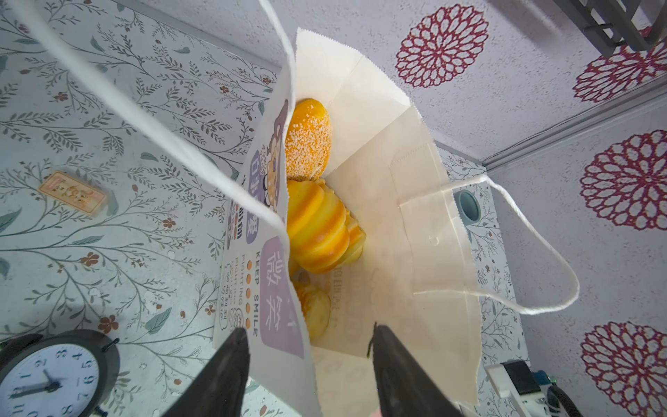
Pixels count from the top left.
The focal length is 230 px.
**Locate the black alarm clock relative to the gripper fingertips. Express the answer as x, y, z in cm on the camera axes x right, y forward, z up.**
(-24.8, 13.3, -10.2)

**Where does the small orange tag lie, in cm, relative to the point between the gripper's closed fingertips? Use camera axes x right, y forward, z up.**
(-30.3, 18.6, 7.3)

